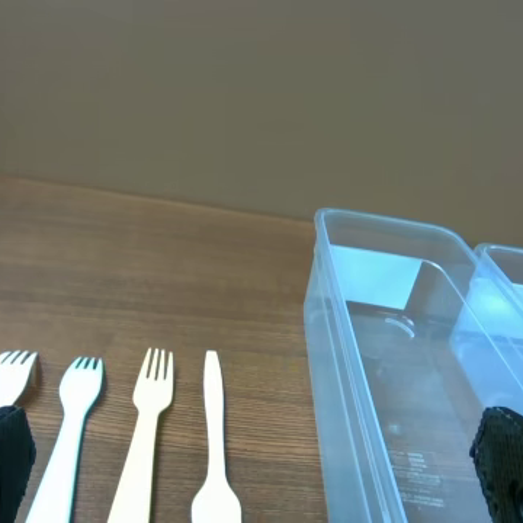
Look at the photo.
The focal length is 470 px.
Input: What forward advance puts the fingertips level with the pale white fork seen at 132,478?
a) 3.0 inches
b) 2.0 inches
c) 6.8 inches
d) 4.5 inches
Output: d
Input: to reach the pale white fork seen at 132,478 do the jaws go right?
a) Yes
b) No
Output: b
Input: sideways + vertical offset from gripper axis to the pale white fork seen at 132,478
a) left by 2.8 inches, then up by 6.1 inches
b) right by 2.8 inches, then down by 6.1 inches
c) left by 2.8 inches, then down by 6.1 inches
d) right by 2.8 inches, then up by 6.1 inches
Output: c
